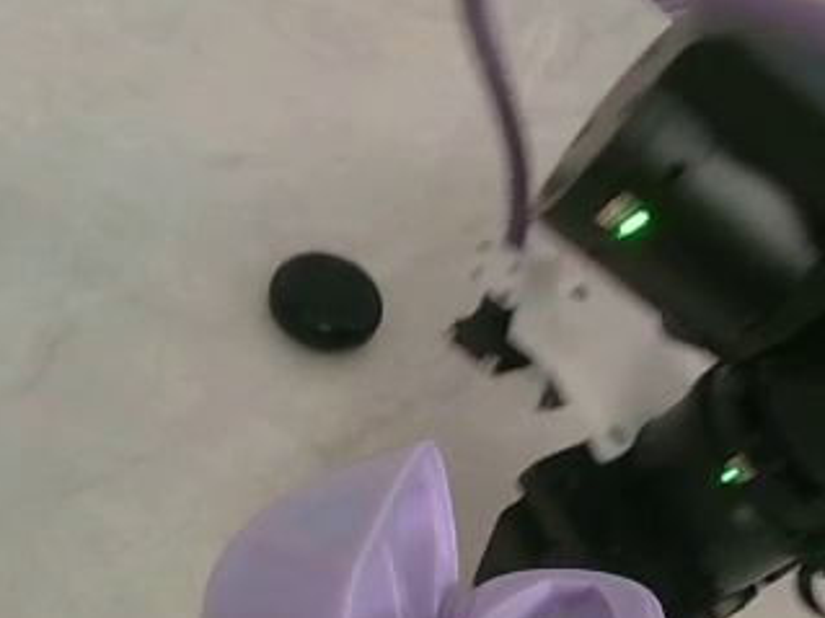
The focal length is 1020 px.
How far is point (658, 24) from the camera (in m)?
0.750
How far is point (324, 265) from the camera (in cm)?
44.0
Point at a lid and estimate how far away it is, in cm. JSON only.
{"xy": [332, 590], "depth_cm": 6.9}
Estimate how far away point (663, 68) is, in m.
0.206
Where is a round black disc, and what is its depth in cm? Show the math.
Location: (327, 298)
Edges: (270, 302), (381, 302)
Size in the image = 381 - 270 = 111 px
Actual size ~ 4.7 cm
Distance = focal length * actual size / size in the image = 1020 * 4.7 / 111 = 43.2 cm
